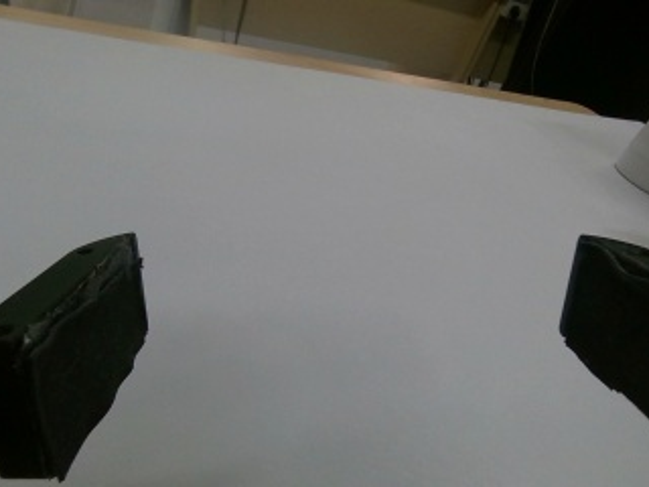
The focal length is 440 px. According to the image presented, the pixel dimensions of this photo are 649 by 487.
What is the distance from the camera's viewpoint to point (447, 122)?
0.402m

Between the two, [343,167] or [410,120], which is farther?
[410,120]

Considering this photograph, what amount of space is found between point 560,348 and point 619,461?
53 mm

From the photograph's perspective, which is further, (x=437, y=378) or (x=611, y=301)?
(x=437, y=378)

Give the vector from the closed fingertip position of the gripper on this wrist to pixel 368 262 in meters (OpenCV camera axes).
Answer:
(0.016, 0.008, 0.108)

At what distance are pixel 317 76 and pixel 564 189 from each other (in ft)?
0.757

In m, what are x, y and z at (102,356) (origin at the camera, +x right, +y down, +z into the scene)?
(-0.037, 0.019, 0.072)

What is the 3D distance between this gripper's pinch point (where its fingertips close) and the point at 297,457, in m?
0.072

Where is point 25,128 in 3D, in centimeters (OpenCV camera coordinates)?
(-15.5, -5.9, 22.0)

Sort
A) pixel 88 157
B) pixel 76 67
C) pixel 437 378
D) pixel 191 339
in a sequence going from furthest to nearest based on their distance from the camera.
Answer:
pixel 76 67 > pixel 88 157 > pixel 437 378 > pixel 191 339

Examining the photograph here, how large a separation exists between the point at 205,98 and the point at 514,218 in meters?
0.226

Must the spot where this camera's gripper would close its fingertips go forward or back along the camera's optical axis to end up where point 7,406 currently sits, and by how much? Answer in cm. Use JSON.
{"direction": "back", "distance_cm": 5.5}

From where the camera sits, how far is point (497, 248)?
265mm

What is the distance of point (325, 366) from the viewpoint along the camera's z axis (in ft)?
0.548

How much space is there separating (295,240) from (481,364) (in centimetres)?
10.1

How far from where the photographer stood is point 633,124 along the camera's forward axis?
0.591 meters

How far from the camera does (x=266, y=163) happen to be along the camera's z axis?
0.263 metres

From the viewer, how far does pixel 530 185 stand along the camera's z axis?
34.8 centimetres

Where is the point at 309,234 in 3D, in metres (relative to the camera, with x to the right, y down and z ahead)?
(-0.008, -0.005, 0.224)

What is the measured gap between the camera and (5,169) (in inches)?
7.63

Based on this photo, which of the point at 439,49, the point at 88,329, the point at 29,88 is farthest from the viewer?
the point at 439,49

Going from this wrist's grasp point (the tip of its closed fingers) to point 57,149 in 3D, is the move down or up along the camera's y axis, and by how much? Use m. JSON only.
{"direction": "up", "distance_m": 0.049}

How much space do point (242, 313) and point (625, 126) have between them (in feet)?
1.984

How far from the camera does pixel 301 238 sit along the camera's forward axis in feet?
0.720

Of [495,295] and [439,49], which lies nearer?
[495,295]

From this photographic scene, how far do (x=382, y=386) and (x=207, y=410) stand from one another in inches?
2.58

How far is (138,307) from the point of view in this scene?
85 mm
